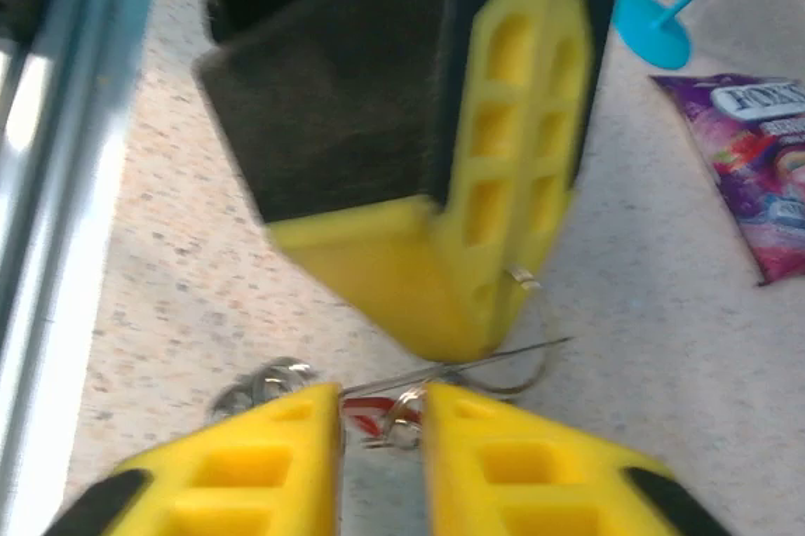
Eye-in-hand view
To line the gripper up with the silver strip located at 24,125, it needs to move 16.3 centimeters to the left.
From the fingertips, the distance to the sweet packet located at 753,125 comes to 39.3 centimeters.
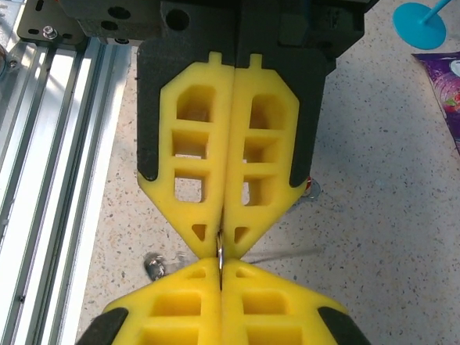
To line the gripper up with the purple candy bag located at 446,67, it needs to move 26.9 centimeters to the right.
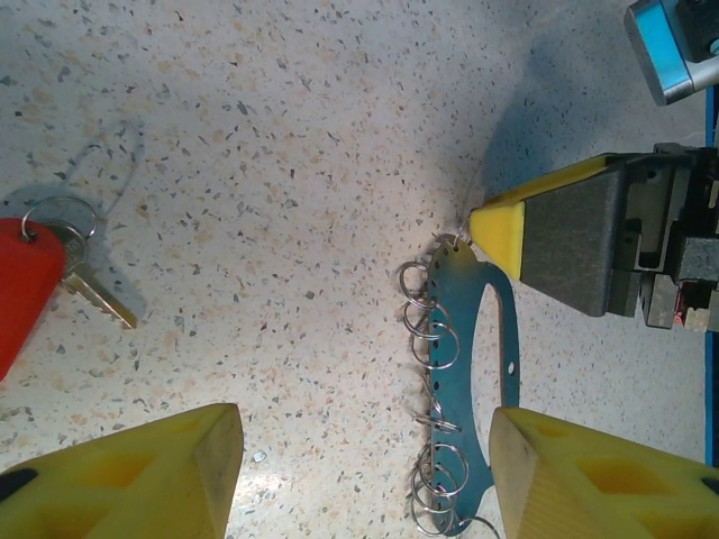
To line the gripper up with the red key, it needs to move 8.9 centimeters to the left.
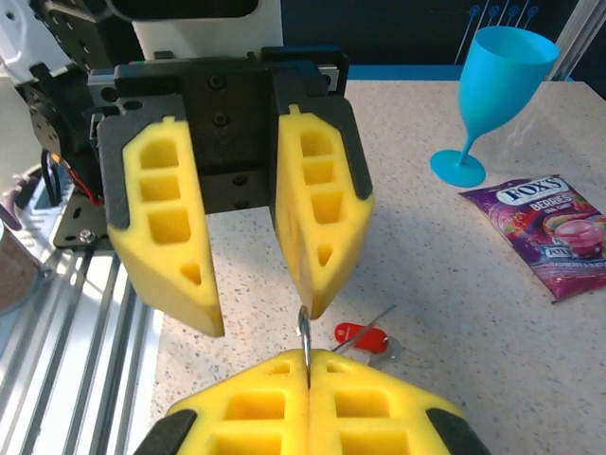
To line the gripper up with the blue goblet, it needs to move 20.2 centimeters to the right.
